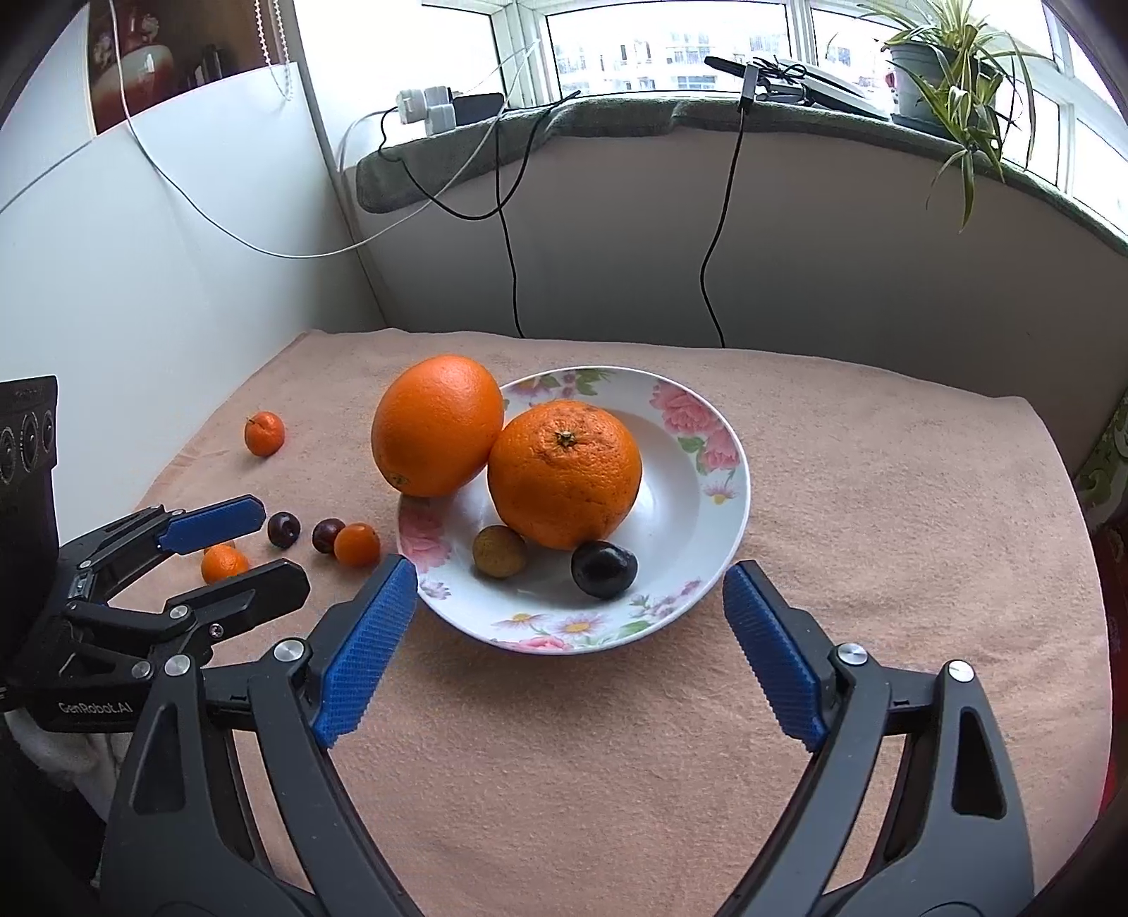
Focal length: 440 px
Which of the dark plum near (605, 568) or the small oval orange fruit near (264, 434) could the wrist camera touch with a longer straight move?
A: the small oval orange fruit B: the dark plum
A: the small oval orange fruit
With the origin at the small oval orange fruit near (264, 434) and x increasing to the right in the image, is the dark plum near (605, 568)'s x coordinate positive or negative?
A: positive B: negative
A: positive
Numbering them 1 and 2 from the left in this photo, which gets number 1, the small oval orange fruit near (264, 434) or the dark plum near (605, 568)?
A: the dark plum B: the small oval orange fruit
B: the small oval orange fruit
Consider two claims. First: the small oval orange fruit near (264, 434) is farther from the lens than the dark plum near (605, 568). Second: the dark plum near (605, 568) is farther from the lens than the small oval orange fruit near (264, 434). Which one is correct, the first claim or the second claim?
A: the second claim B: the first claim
B: the first claim
